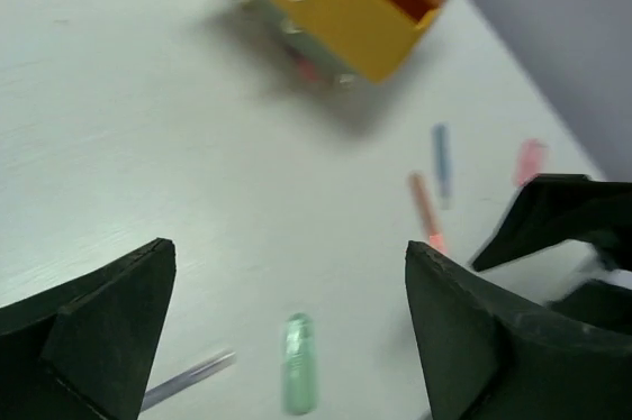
1. How far ahead of the fingertips, along the gripper's axis, is the orange pen at (425, 209) (cm)?
Approximately 23.9 cm.
2. Q: how far are the fingertips from the blue pen at (442, 160) (cm)?
About 45.0 cm.
3. How big is the sideways gap from the hand to the orange pen at (425, 209), and which way (cm)?
14.6 cm right, more or less.
